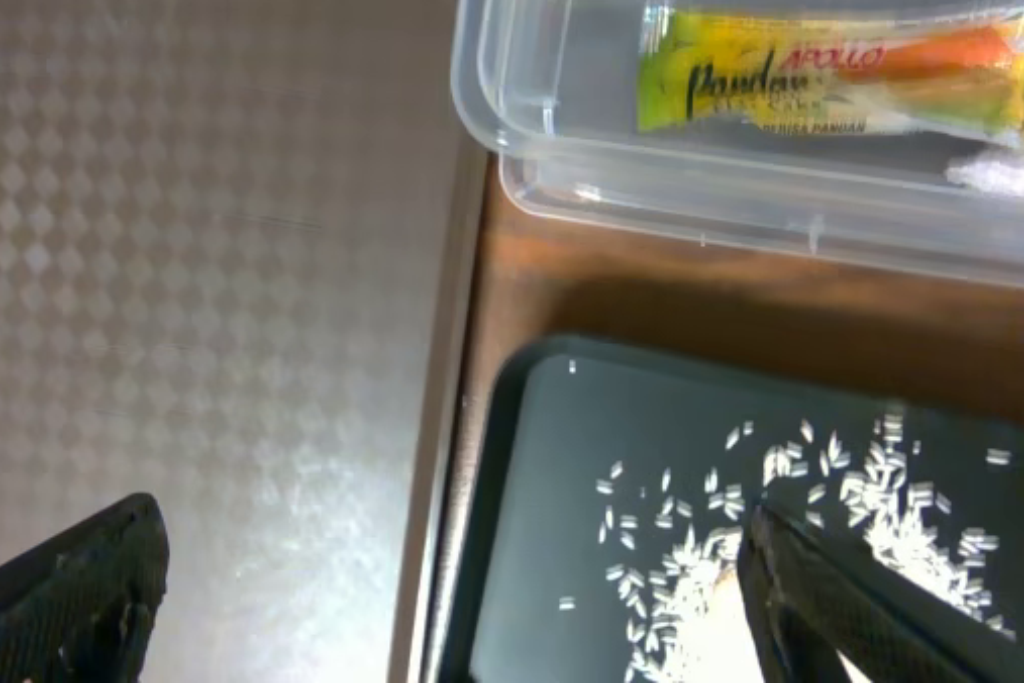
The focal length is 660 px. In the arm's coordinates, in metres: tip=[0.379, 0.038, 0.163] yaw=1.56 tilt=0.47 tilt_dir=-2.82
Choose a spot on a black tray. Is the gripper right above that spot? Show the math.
Black tray: pixel (600, 403)
Going straight down, the gripper lands at: (516, 409)
Gap right in the image: about 0.033 m
Gap up in the image: about 0.003 m
Image right, in the arm's axes = (cos(yaw), sin(yaw)) = (cos(1.56), sin(1.56)) = (0.011, 1.000)
Image up, in the arm's axes = (-sin(yaw), cos(yaw)) = (-1.000, 0.011)
Move = gap right * image right + gap up * image up = 0.033 * (0.011, 1.000) + 0.003 * (-1.000, 0.011) = (-0.003, 0.033) m
New position = tip + move = (0.379, 0.038) + (-0.003, 0.033) = (0.376, 0.071) m
Distance to move = sqrt((-0.003)^2 + 0.033^2) = 0.033 m
Lined up (within 0.02 m)? 0.033 >= 0.02, so no
